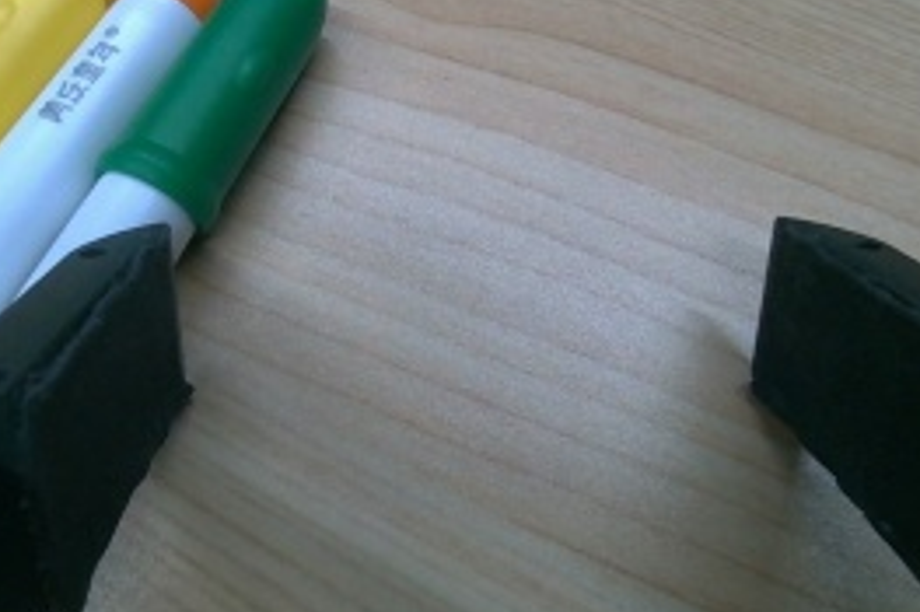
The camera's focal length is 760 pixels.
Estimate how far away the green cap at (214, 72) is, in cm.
10.5
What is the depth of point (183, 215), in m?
0.103
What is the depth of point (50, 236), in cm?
10.1
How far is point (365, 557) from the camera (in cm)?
9.2
